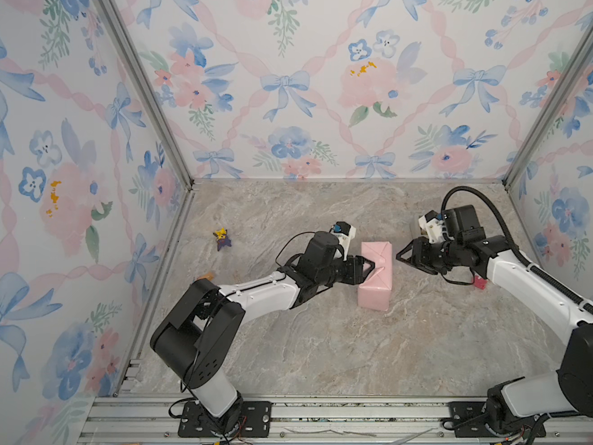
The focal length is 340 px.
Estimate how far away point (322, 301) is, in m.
0.94
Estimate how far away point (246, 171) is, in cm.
126.0
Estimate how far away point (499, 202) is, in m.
1.20
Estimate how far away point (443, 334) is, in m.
0.89
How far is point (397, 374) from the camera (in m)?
0.82
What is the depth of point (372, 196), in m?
1.21
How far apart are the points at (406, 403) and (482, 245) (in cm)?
43.0
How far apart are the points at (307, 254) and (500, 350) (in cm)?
57.0
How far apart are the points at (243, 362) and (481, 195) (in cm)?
67.9
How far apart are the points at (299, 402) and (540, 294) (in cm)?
57.4
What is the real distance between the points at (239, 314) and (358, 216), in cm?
72.1
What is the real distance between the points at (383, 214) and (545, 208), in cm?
51.9
